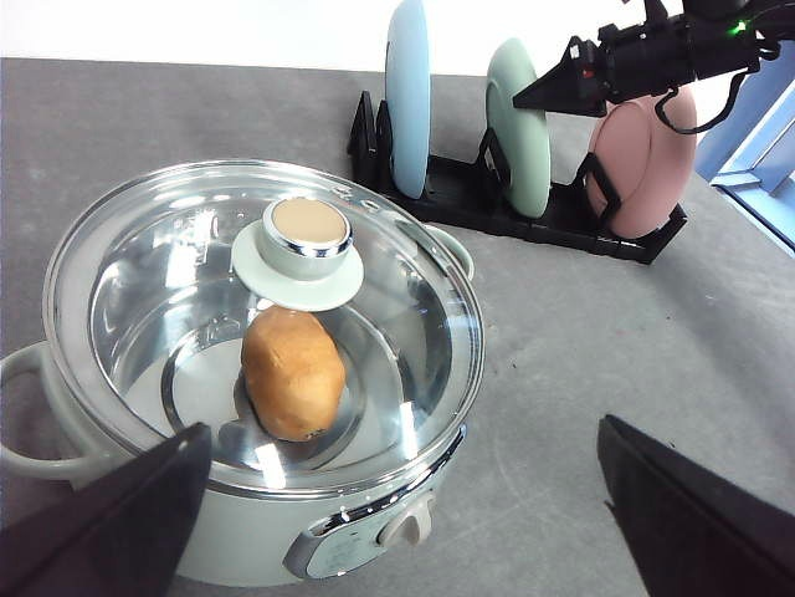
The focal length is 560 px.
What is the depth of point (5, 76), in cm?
59.3
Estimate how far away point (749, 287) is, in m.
0.799
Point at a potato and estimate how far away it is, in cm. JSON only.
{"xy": [293, 370], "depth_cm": 33.8}
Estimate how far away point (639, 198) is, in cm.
66.5
